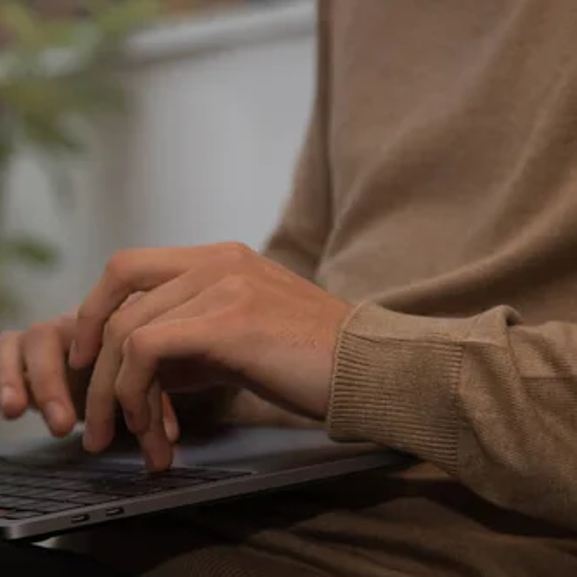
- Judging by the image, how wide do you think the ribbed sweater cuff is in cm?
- 8.1 centimetres
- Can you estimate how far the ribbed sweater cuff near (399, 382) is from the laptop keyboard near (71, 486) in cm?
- 17.7 centimetres
